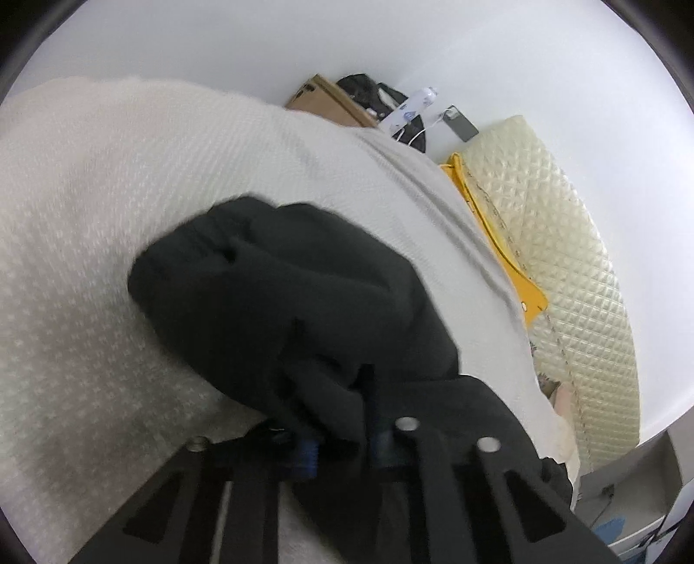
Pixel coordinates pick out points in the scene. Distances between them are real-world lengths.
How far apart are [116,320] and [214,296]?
0.164 feet

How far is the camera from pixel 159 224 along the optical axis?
11.2 cm

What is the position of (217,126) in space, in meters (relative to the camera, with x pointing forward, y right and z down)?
(0.177, -0.112, -0.154)

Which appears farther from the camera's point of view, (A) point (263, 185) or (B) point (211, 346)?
(A) point (263, 185)

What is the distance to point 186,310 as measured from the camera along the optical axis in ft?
0.285

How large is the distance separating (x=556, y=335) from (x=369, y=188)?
94.0 cm

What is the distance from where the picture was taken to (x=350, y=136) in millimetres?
409

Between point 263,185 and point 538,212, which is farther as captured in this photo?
point 538,212

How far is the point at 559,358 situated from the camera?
2.570ft

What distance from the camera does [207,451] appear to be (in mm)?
66

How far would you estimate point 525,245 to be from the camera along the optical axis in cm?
77.4

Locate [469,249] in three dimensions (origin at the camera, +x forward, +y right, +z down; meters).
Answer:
(0.508, 0.261, -0.110)

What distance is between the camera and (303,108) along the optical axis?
0.710 meters

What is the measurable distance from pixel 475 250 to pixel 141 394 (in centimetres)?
59.8

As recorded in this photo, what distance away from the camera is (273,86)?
630 millimetres

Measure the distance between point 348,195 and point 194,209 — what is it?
184 millimetres

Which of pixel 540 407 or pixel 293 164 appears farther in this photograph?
pixel 540 407

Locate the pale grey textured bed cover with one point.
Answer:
(87, 260)
